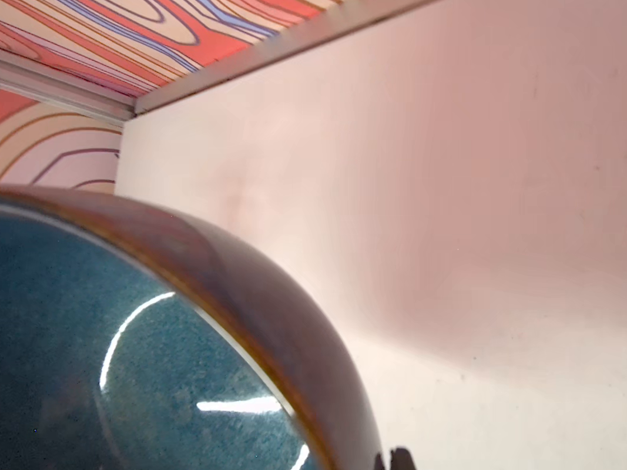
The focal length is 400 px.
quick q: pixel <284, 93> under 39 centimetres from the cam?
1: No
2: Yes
2: Yes
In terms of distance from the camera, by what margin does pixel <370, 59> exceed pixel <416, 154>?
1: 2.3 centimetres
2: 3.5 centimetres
2: 3.5 centimetres
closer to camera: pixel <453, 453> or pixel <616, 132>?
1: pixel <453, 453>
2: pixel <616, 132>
2: pixel <616, 132>
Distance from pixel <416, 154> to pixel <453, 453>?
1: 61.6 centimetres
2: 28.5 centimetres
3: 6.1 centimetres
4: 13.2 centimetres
4: 13.2 centimetres
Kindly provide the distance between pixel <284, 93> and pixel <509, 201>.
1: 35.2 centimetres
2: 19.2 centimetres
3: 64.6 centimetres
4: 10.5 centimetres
2: 19.2 centimetres
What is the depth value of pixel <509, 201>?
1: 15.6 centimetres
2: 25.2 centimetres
1: 15.6 centimetres
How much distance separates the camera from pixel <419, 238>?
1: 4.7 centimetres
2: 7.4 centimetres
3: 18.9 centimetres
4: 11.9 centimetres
3: 18.9 centimetres
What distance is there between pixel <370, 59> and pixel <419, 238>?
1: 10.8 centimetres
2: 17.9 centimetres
1: 10.8 centimetres
